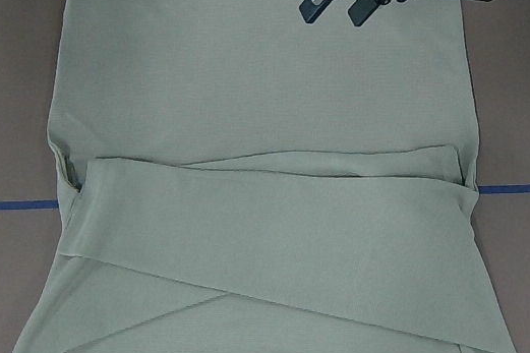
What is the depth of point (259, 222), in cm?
81.1
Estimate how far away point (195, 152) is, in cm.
84.4
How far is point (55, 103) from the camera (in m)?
0.862
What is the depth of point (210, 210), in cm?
81.2
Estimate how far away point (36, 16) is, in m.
0.918
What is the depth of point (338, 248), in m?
0.800
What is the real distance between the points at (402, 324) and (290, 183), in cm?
20.2
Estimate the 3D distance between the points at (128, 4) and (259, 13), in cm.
17.4
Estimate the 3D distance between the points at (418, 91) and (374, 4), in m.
0.215
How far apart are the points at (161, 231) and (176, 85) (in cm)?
18.8
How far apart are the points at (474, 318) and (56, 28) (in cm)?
62.9
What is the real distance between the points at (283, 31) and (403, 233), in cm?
30.6
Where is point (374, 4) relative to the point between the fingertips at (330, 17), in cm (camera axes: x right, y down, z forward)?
4.5, -1.3, -0.6
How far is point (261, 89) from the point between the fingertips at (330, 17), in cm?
20.5
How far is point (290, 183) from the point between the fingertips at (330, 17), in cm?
21.7
